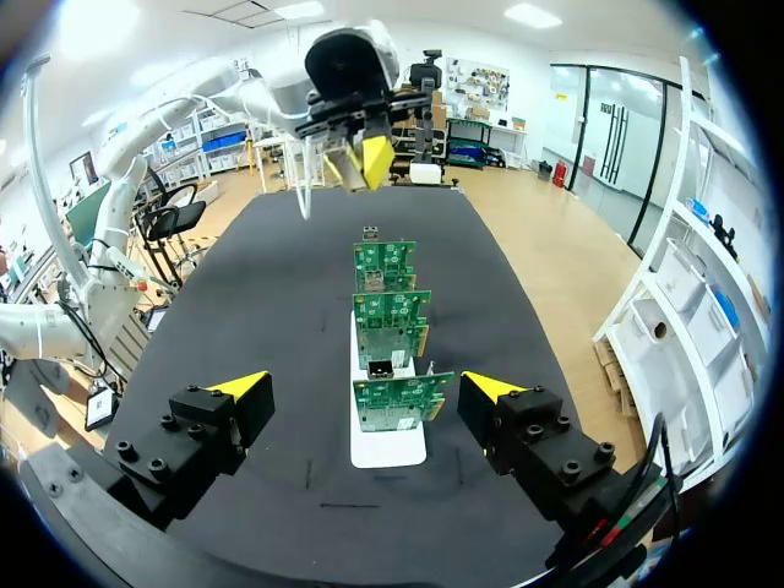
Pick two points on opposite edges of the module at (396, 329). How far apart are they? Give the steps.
Real size: about 6.7 cm
Endpoints: (357, 332), (428, 328)
Size in the image = sqrt((428 - 357)^2 + (332 - 328)^2) = 71 px
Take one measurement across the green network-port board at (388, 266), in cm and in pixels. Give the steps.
Real size: about 5.8 cm
Endpoints: (355, 268), (409, 266)
Size in the image = sqrt((409 - 355)^2 + (268 - 266)^2) = 54 px
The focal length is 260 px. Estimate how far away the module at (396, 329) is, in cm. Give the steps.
Depth = focal length * real size / size in the image = 260 * 6.7 / 71 = 24.5 cm
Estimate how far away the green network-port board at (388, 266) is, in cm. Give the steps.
Depth = focal length * real size / size in the image = 260 * 5.8 / 54 = 27.9 cm
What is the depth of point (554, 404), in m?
0.06
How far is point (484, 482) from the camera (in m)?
0.20
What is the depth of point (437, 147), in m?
3.15
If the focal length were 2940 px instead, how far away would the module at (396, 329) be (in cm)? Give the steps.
Depth = focal length * real size / size in the image = 2940 * 6.7 / 71 = 277.4 cm
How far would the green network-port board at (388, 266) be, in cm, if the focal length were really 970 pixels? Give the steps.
Depth = focal length * real size / size in the image = 970 * 5.8 / 54 = 104.2 cm
